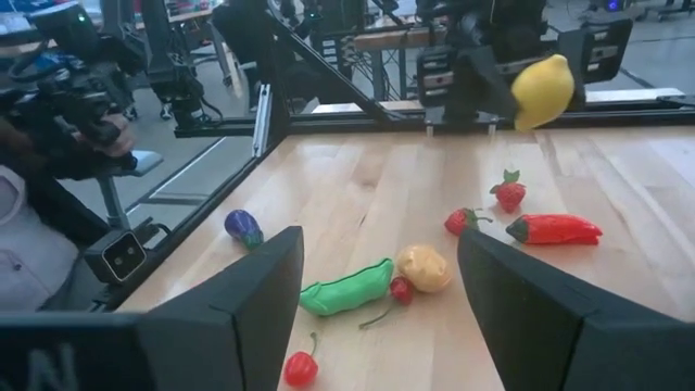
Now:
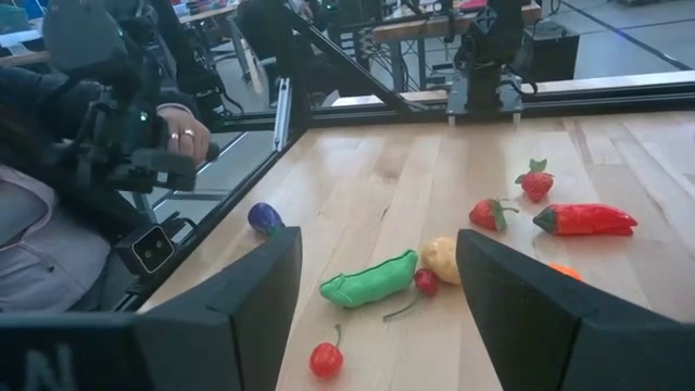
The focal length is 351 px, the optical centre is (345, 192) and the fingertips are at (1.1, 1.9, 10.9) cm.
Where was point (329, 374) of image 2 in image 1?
[303, 384]
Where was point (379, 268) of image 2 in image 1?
[356, 277]
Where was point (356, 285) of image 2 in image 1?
[332, 293]
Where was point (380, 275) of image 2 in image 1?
[356, 283]
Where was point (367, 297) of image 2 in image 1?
[343, 305]
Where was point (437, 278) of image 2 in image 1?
[412, 287]
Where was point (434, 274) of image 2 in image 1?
[410, 282]
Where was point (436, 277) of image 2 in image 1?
[411, 286]
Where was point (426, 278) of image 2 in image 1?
[401, 287]
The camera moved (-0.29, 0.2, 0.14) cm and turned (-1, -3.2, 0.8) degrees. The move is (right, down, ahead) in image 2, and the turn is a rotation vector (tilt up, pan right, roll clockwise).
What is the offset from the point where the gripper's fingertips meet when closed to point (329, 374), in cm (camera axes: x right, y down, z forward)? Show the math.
Same point in image 1: (303, 384)
Lens distortion: small
Corrected for the turn = (303, 384) rotated by (1, 3.2, -0.8) degrees = (326, 376)
Shift in x = 326 - 329 = -3 px, too small to triangulate
Depth by eye ~ 26.4 cm
Right of the camera = (x - centre x) * depth / focal length = (329 - 345) * 26.4 / 351 = -1.2 cm
Down from the camera = (y - centre y) * depth / focal length = (374 - 192) * 26.4 / 351 = 13.7 cm
From the fingertips = (right, down, depth) - fingertips = (-1.2, 13.7, 26.4) - (1.1, 1.9, 10.9) = (-2.3, 11.8, 15.5) cm
Between the fingers? no
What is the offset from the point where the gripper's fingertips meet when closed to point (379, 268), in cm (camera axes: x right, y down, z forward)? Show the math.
Same point in image 1: (356, 277)
Lens distortion: small
Corrected for the turn = (356, 277) rotated by (1, 3.2, -0.8) degrees = (377, 271)
Shift in y = 271 - 268 = 3 px, too small to triangulate
Depth by eye ~ 32.3 cm
Right of the camera = (x - centre x) * depth / focal length = (379 - 345) * 32.3 / 351 = 3.1 cm
Down from the camera = (y - centre y) * depth / focal length = (268 - 192) * 32.3 / 351 = 7.0 cm
From the fingertips = (right, down, depth) - fingertips = (3.1, 7.0, 32.3) - (1.1, 1.9, 10.9) = (2.0, 5.1, 21.4) cm
Between the fingers? no
